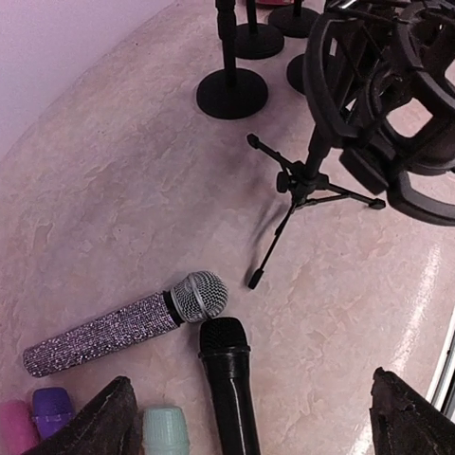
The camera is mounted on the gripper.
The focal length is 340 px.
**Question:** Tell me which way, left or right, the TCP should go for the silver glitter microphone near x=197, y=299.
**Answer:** left

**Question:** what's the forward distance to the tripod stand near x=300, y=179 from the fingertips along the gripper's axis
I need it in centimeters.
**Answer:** 24.5 centimetres

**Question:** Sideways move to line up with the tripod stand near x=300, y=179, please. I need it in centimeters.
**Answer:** right: 4.9 centimetres

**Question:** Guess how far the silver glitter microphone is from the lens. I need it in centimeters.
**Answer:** 30.6 centimetres

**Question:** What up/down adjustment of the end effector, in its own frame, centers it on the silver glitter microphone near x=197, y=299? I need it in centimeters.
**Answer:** down: 10.7 centimetres

